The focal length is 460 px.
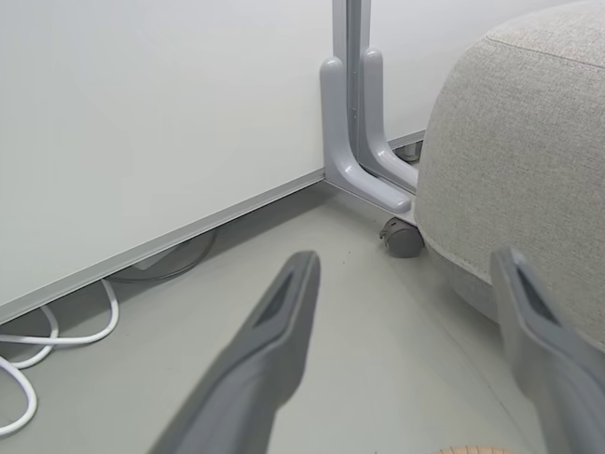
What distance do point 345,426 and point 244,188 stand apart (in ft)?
1.096

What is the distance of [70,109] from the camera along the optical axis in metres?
0.478

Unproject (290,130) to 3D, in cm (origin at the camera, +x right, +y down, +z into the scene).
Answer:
(-1.3, -13.3, 64.9)

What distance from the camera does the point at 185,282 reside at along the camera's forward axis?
0.647 meters

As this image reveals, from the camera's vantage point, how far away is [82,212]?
20.78 inches

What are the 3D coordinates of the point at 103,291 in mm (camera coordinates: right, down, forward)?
(-241, 81, 641)

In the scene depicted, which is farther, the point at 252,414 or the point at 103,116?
the point at 103,116

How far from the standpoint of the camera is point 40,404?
1.698 ft

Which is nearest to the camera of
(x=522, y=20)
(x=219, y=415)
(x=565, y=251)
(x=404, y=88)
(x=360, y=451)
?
(x=219, y=415)

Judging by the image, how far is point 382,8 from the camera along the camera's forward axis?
2.154 feet

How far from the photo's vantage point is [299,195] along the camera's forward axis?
79.7 centimetres

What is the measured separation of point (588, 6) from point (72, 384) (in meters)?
0.634

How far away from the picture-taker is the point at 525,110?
0.333 meters

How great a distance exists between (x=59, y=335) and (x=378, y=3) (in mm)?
584

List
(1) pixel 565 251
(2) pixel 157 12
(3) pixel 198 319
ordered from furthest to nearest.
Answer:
(3) pixel 198 319, (2) pixel 157 12, (1) pixel 565 251

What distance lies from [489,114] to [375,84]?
14.32 inches

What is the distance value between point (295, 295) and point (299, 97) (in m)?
0.574

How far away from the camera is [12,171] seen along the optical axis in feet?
1.554

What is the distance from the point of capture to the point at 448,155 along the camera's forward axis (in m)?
0.417

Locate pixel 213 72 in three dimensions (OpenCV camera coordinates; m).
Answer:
(-0.095, -0.172, 0.545)

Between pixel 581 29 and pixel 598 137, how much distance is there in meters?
0.106

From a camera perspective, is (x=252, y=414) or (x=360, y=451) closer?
(x=252, y=414)

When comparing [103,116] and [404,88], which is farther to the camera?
[404,88]
